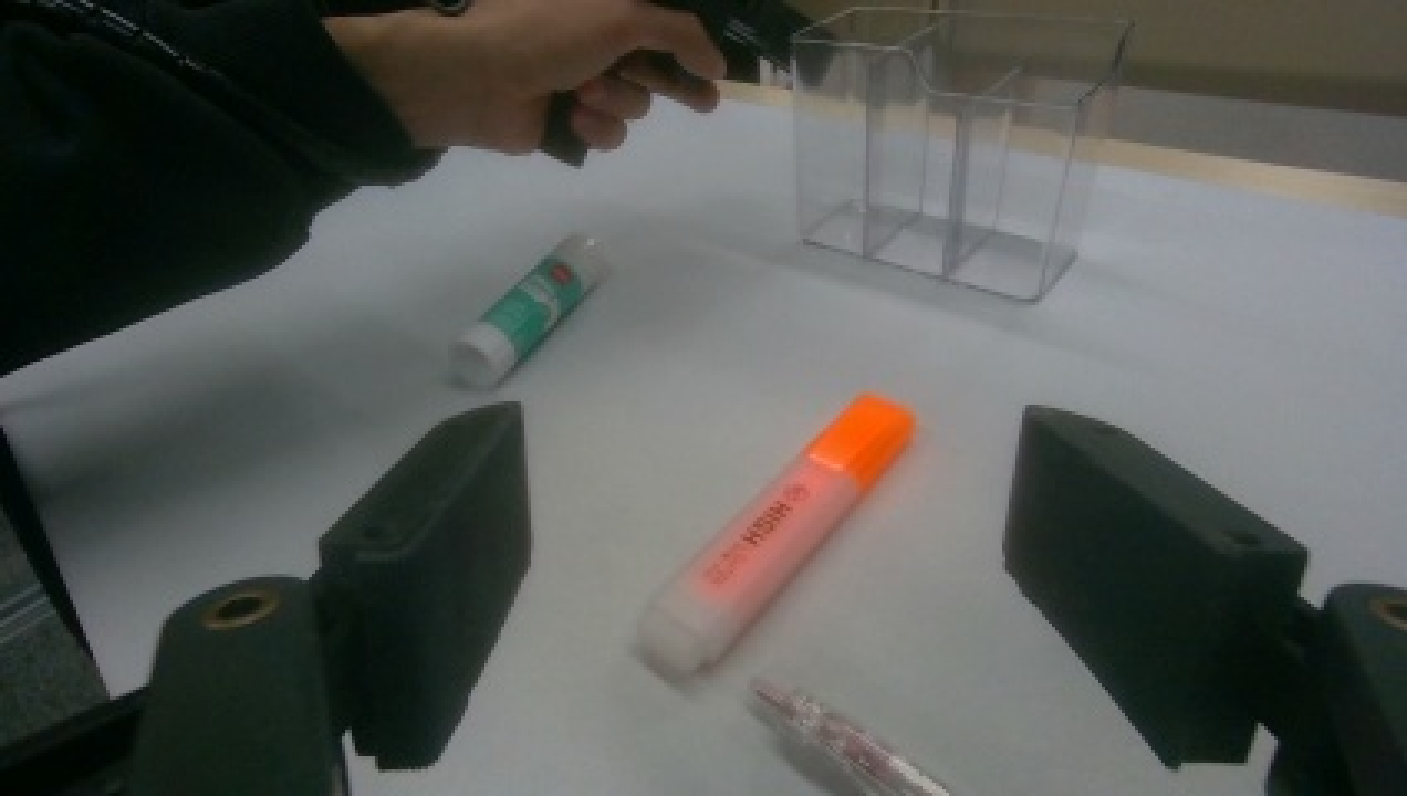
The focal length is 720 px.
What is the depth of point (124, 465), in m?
0.295
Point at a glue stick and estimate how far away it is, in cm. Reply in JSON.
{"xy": [549, 290], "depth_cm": 33.2}
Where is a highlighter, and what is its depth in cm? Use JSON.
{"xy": [711, 601], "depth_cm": 19.9}
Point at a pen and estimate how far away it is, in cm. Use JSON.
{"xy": [808, 721], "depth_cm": 18.1}
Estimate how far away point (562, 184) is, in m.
0.478
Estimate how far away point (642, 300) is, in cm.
35.4
